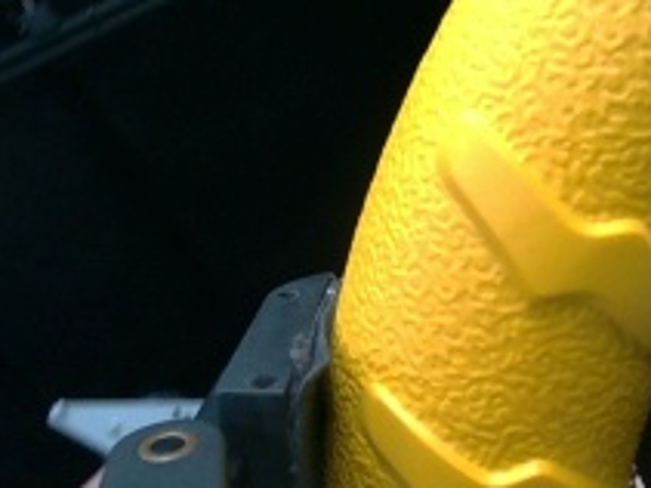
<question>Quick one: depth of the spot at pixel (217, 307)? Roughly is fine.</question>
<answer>Depth: 146 cm.</answer>
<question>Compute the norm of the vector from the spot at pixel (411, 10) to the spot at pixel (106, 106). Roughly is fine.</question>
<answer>Estimated: 65 cm.</answer>
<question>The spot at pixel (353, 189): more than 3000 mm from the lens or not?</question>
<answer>no</answer>
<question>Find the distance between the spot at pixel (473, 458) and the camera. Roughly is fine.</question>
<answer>Depth: 7 cm.</answer>
